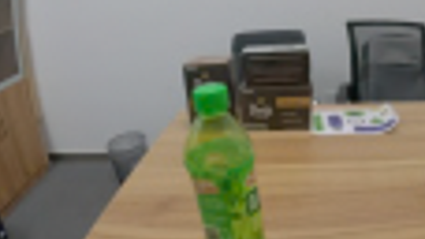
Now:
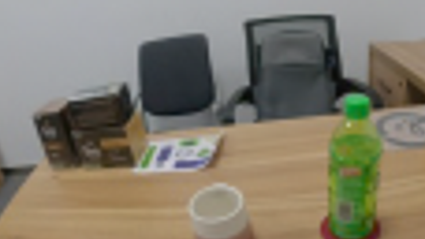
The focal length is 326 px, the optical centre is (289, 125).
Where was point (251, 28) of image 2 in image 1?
[352, 28]
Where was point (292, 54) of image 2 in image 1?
[396, 54]
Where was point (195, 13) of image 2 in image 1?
[289, 11]
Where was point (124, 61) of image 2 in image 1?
[210, 53]
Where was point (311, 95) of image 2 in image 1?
[412, 94]
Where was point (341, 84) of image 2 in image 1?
out of view
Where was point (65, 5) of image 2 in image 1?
out of view
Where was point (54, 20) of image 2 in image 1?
[134, 5]
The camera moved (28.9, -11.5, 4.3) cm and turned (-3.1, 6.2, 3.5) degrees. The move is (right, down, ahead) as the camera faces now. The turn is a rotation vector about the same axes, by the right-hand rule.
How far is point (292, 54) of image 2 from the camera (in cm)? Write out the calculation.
Same point in image 1: (396, 54)
Lens distortion: too large to triangulate
Estimated depth ≈ 135.1 cm
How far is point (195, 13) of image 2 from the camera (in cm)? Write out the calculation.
Same point in image 1: (289, 11)
Lens distortion: too large to triangulate
Estimated depth ≈ 169.6 cm
